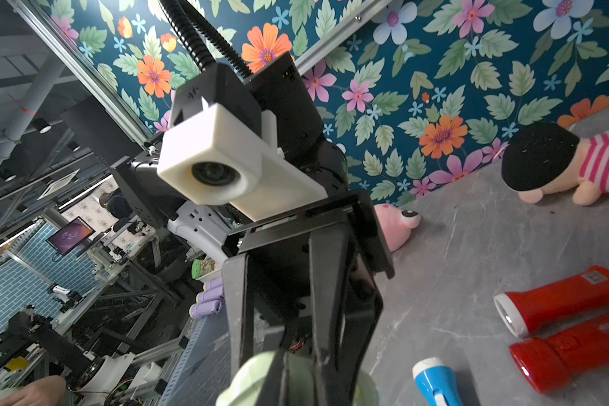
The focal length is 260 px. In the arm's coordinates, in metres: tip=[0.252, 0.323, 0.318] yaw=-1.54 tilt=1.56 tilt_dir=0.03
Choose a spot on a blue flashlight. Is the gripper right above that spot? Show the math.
Blue flashlight: pixel (435, 376)
Spot straight below the gripper: (296, 363)
Gap right in the image ≈ 0.021 m
Gap up in the image ≈ 0.133 m (measured parallel to the ground, though from here the point appears below the landing spot)
Image right, in the arm's axes = (cos(yaw), sin(yaw)) = (cos(-1.54), sin(-1.54)) = (0.031, -1.000)
Image up, in the arm's axes = (-sin(yaw), cos(yaw)) = (1.000, 0.031)
Move = gap right × image right + gap up × image up = 0.021 × (0.031, -1.000) + 0.133 × (1.000, 0.031) = (0.134, -0.017) m
New position = tip + move = (0.252, 0.323) + (0.134, -0.017) = (0.386, 0.306) m
Length of the move = √(0.134² + (-0.017)²) = 0.135 m
Lined up (within 0.02 m)? 0.135 ≥ 0.02, so no
